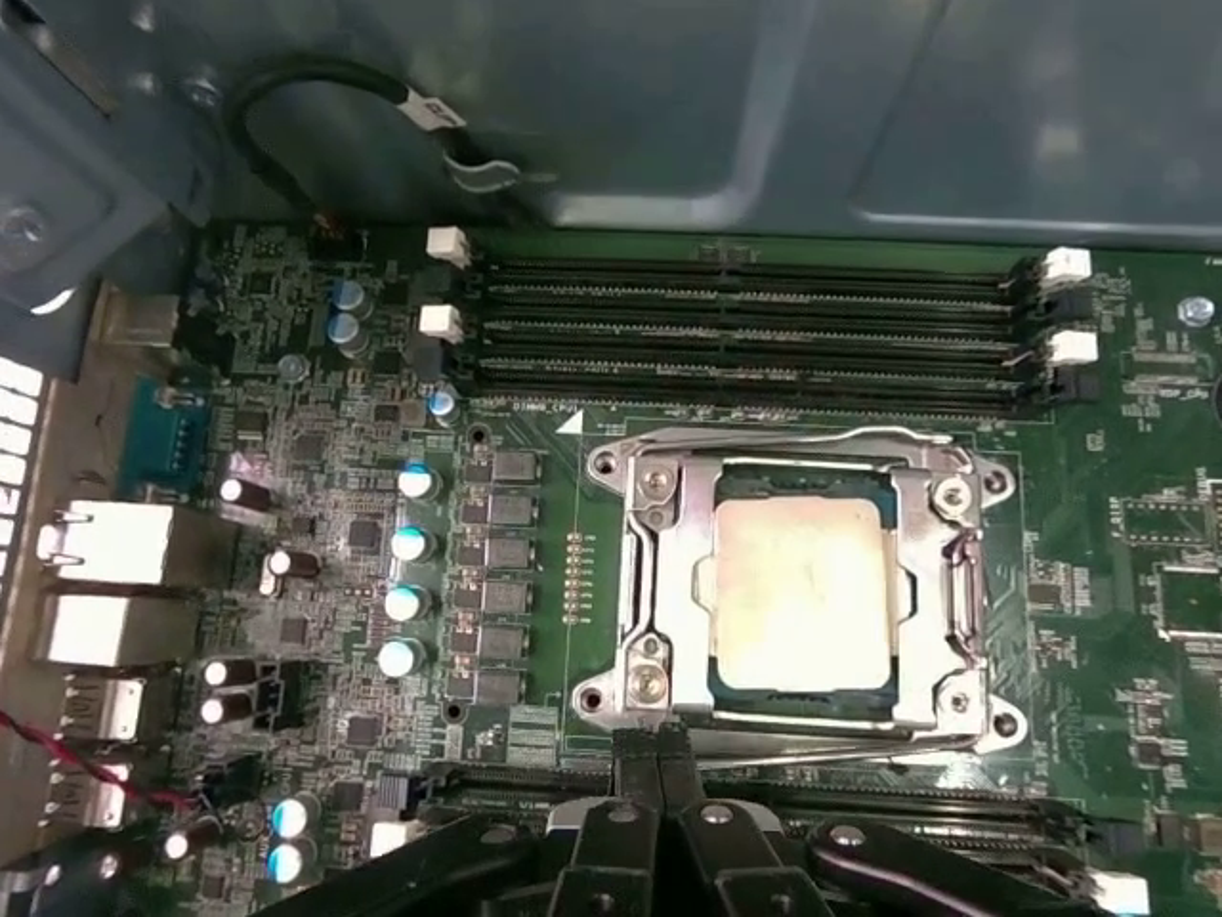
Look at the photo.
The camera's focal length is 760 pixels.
Suppose a robot must pull the cover at pixel (959,595), not push it, so it lines up with the image centre. Which side of the cover at pixel (959,595) should the gripper hold, left or right? -> left
If a hook dragged the cpu horizontally until it lined up with the picture's centre, would it move right or left? -> left
Does the right side of the frame lie nearer to the cpu than the left side does? -> yes
